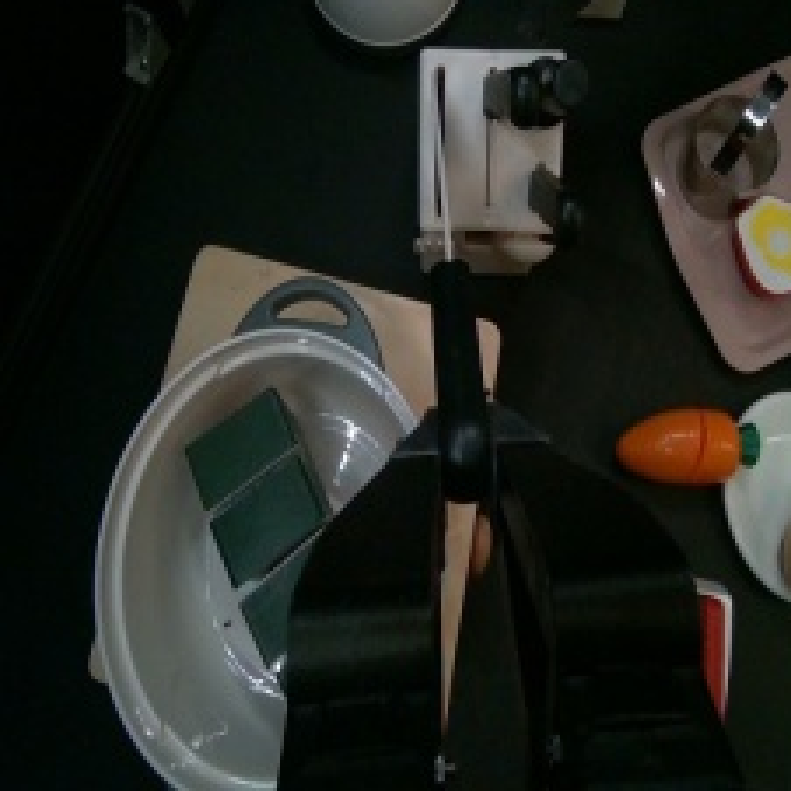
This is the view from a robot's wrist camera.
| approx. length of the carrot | 7.8 cm |
